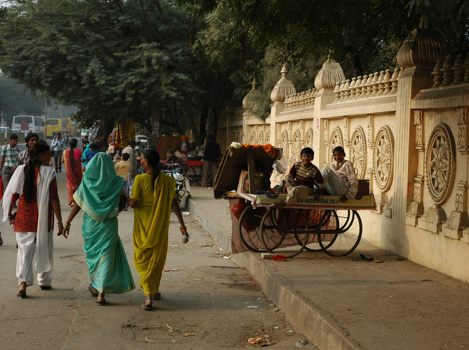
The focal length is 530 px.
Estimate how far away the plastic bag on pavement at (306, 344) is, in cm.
450.0
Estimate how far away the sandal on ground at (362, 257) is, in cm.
721.1
